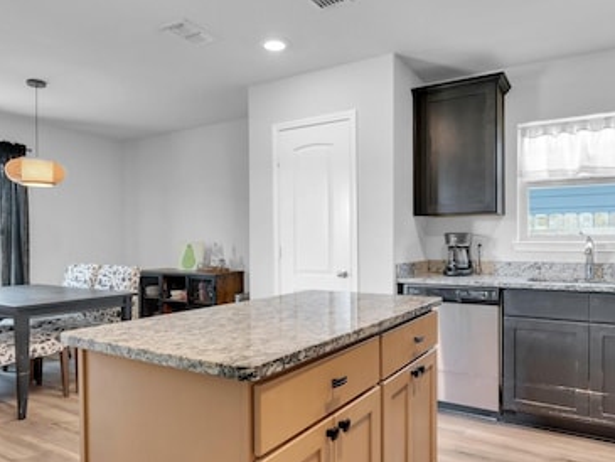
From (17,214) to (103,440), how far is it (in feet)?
15.2

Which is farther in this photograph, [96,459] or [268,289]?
[268,289]

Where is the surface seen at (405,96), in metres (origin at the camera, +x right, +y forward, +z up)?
(0.72, 3.65, 0.98)

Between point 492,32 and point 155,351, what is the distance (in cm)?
294

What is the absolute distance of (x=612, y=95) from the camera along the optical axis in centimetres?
337

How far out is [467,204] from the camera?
3.55 meters

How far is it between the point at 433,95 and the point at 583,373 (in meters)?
2.16

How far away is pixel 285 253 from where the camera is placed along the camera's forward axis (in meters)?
3.97

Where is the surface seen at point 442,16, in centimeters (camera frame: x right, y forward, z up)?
(80, 295, 126)

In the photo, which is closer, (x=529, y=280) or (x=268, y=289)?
(x=529, y=280)

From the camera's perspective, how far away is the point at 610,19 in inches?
116

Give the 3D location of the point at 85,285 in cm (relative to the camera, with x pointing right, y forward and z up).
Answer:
(-217, 483, -55)

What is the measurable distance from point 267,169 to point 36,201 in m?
2.96

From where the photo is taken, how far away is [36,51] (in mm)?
3487

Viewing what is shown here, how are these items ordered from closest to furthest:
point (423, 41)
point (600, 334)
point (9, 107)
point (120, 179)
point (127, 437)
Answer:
point (127, 437)
point (600, 334)
point (423, 41)
point (9, 107)
point (120, 179)

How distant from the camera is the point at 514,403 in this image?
3030 mm

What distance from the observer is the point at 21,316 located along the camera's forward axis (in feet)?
10.6

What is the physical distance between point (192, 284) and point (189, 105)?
186 centimetres

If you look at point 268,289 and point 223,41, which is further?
point 268,289

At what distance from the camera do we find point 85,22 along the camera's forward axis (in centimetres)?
305

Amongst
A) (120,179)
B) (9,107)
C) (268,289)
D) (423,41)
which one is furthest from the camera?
(120,179)

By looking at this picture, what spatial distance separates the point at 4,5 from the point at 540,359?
12.2 feet

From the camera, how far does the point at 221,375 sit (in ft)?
3.48
